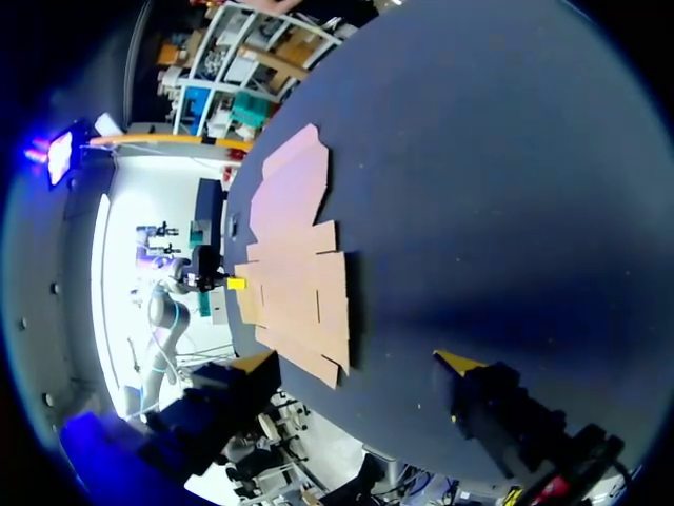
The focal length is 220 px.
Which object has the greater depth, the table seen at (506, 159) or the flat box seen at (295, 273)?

the flat box

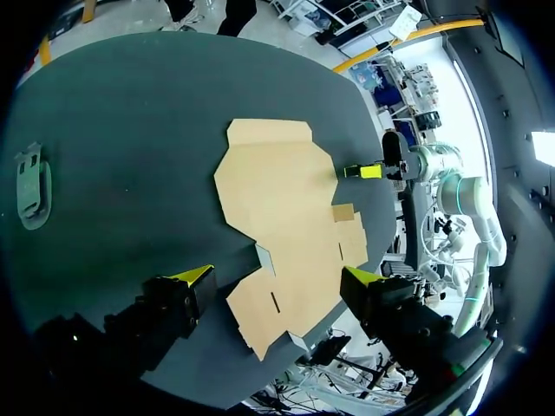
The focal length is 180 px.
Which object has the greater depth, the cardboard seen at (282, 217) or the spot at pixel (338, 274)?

the spot at pixel (338, 274)

